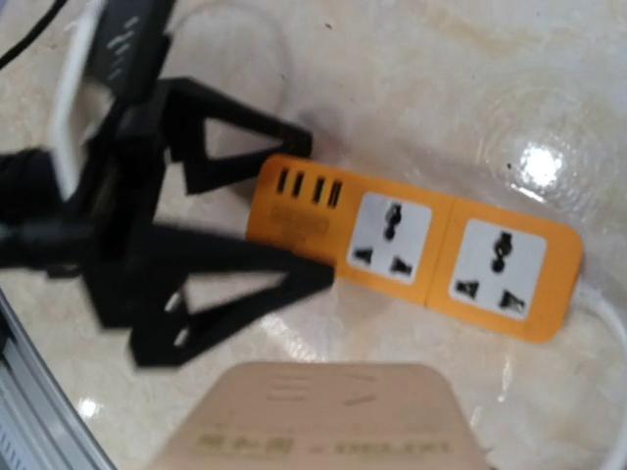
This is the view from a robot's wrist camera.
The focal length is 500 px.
Prompt: Depth reading at the spot at (338, 254)?
Options: 0.23 m | 0.46 m
Response: 0.23 m

Prompt: Answer this for the image: the spot at (51, 358) closer to the camera than the spot at (164, 227)?
Options: Yes | No
Response: No

Prompt: How much distance lies between the spot at (151, 254) and the spot at (74, 376), point to point?
Options: 0.59 m | 0.28 m
Response: 0.28 m

